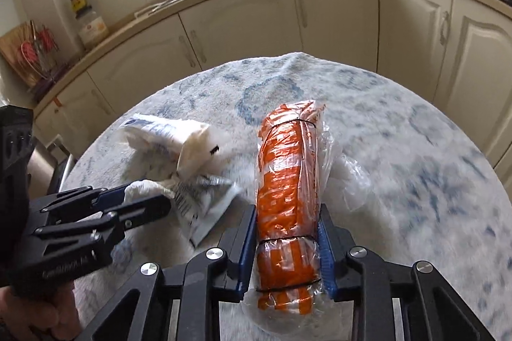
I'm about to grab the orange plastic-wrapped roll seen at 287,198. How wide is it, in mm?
31 mm
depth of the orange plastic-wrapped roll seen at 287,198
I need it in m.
0.104 m
